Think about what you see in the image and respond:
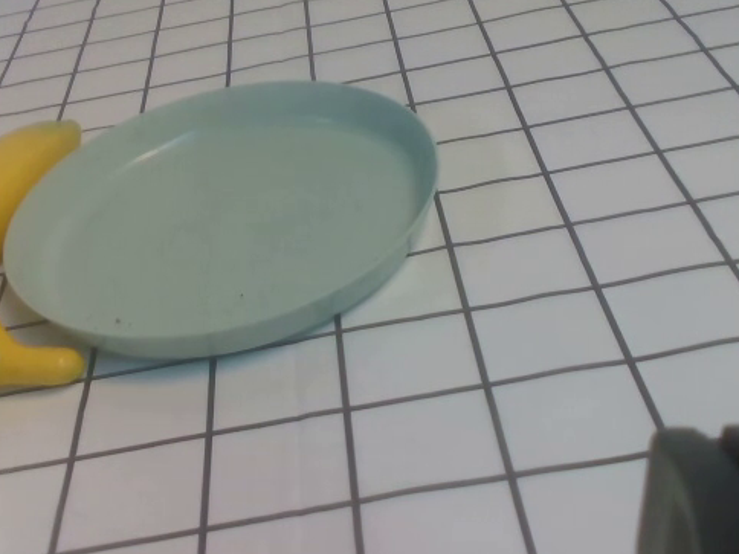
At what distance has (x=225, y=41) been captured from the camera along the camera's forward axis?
59.0cm

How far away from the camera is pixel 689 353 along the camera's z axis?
1.039 feet

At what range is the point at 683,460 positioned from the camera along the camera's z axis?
105mm

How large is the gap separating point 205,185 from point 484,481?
0.225 meters

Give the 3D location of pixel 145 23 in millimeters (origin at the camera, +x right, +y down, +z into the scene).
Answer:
(-150, -169, 634)

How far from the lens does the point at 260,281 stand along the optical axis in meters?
0.380

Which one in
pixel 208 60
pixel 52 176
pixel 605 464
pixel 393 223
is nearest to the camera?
pixel 605 464

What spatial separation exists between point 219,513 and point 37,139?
24.9 centimetres

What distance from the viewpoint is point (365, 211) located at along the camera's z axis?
1.338 ft

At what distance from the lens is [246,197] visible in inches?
17.06

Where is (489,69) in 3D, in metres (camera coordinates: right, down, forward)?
(0.064, -0.111, 0.504)

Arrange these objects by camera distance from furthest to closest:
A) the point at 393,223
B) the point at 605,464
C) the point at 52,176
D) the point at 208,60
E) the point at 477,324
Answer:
the point at 208,60 → the point at 52,176 → the point at 393,223 → the point at 477,324 → the point at 605,464

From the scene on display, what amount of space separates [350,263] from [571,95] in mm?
163

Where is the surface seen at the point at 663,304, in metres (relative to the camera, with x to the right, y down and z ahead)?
(0.107, 0.010, 0.338)

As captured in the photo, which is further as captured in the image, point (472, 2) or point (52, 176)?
point (472, 2)

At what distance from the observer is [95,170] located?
1.500 feet

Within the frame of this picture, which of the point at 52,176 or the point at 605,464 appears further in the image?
the point at 52,176

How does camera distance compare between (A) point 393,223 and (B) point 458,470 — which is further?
(A) point 393,223

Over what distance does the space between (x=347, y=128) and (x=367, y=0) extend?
173 mm

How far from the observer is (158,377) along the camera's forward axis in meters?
0.348

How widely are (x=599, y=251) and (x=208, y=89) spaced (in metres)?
0.269

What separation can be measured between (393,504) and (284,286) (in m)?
0.120

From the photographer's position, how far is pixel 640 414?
0.298 metres
